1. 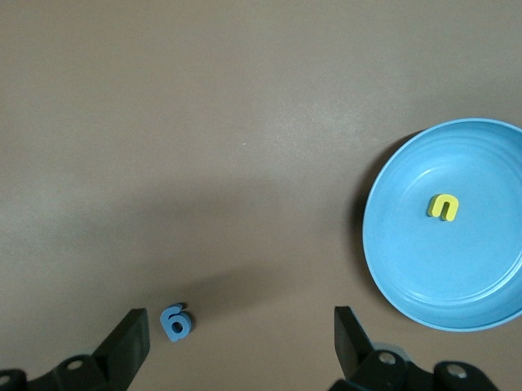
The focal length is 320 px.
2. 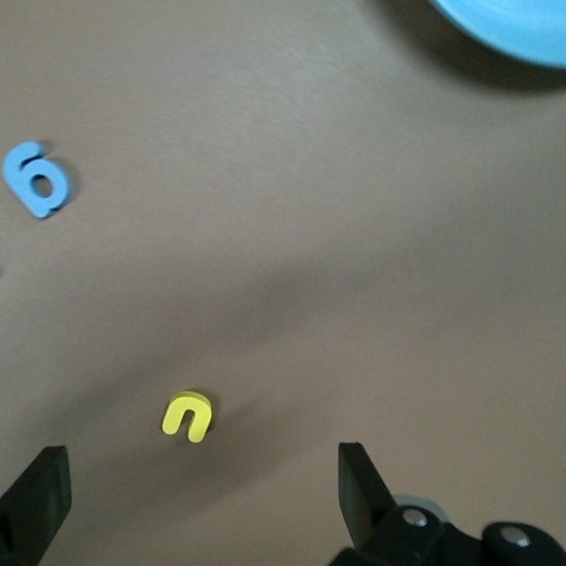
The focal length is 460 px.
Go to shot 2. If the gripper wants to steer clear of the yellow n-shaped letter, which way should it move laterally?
right

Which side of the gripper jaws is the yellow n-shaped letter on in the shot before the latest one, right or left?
right

